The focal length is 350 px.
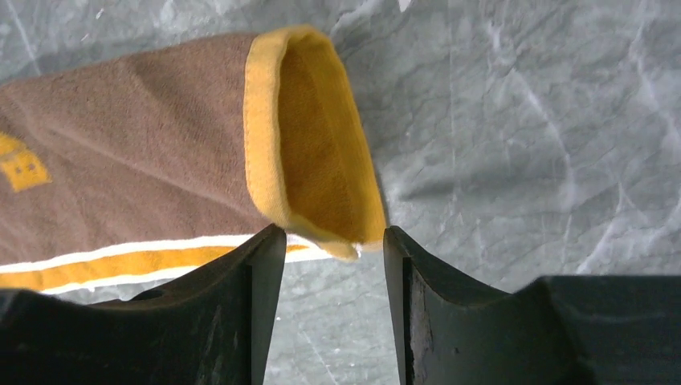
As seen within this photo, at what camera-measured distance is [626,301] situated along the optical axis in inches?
1.30

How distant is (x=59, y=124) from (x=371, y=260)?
0.598 feet

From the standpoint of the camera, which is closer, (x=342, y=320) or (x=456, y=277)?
(x=456, y=277)

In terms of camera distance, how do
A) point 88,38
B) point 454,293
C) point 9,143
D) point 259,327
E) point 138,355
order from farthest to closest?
point 9,143, point 88,38, point 259,327, point 454,293, point 138,355

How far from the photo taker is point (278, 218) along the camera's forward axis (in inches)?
5.45

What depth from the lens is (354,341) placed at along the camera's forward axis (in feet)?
0.708

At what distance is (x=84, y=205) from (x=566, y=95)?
0.263 metres

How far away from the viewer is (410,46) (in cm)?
13.9

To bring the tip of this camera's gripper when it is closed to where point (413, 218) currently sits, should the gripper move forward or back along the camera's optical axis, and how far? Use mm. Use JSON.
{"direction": "forward", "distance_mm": 21}

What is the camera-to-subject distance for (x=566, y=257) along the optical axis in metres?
0.158

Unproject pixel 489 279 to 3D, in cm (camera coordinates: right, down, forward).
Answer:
(7.1, 4.4, 17.4)

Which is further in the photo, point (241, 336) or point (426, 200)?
point (426, 200)

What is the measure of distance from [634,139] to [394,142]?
9.2 cm

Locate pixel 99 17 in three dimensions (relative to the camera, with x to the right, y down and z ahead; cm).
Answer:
(-12.2, -8.5, 16.9)

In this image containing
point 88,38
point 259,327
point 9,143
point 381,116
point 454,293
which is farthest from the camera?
point 9,143

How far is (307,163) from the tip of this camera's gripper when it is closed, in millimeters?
36

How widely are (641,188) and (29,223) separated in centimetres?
34.9

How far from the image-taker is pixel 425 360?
7.1 centimetres

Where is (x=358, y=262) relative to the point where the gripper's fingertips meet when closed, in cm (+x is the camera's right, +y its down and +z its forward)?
(1.2, 2.0, 4.1)

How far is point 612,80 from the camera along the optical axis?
0.126 metres

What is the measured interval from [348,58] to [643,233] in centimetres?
14.5

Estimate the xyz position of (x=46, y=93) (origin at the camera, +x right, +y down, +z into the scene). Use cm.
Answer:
(-15.8, -5.1, 18.2)

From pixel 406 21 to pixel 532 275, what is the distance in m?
0.130

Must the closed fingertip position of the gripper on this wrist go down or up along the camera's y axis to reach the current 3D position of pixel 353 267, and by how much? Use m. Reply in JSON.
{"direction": "down", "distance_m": 0.024}

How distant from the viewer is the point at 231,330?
0.083 m

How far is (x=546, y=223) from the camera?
0.506ft

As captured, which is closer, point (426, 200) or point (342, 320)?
point (426, 200)
